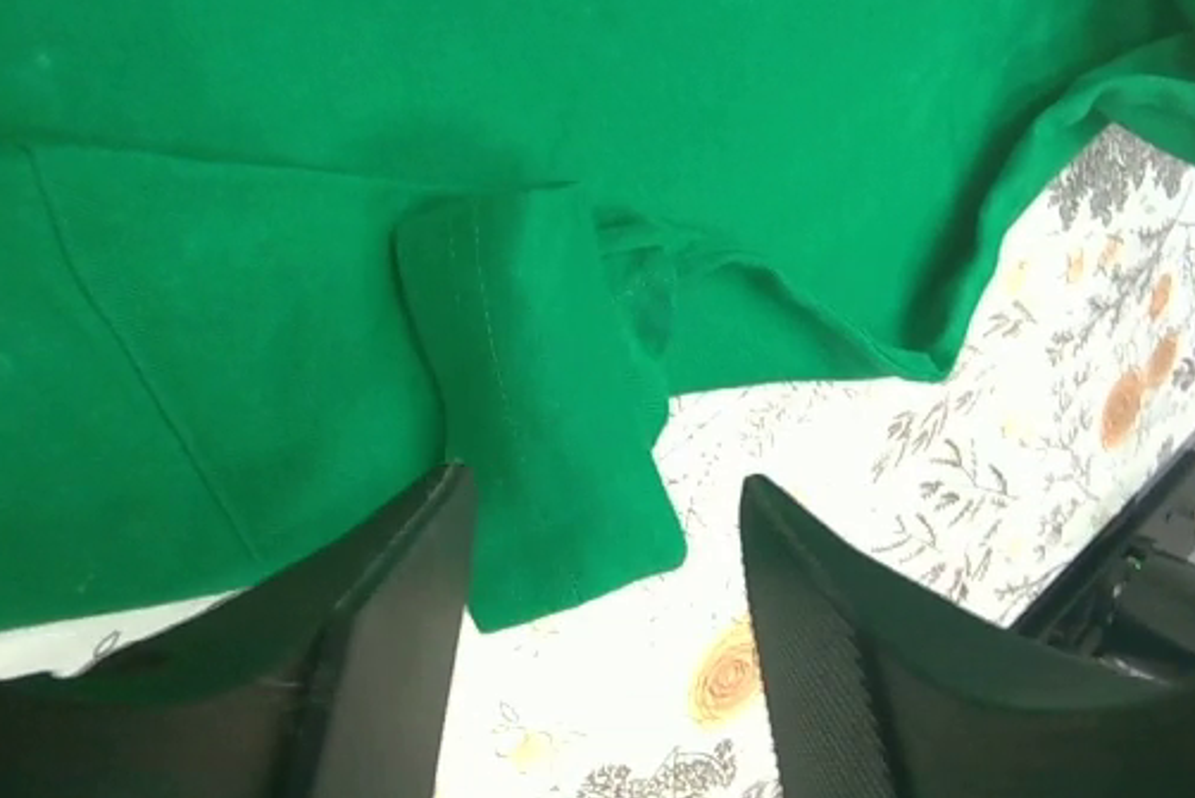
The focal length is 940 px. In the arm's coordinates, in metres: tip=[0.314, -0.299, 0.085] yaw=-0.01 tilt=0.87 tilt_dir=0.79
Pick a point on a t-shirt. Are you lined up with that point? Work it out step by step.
T-shirt: at (332, 146)
Where the gripper would land if lowered straight down: (476, 431)
Error right in the image ~ -0.013 m
Error up in the image ~ 0.052 m
Image right, in the arm's axes = (cos(yaw), sin(yaw)) = (cos(-0.01), sin(-0.01)) = (1.000, -0.010)
Image up, in the arm's axes = (-sin(yaw), cos(yaw)) = (0.010, 1.000)
Move = error right * image right + error up * image up = -0.013 * (1.000, -0.010) + 0.052 * (0.010, 1.000) = (-0.012, 0.052) m
Goal = tip + move = (0.314, -0.299) + (-0.012, 0.052) = (0.302, -0.247) m
Length of the move = sqrt((-0.012)**2 + 0.052**2) = 0.053 m
Lined up (within 0.02 m)? 0.053 >= 0.02, so no
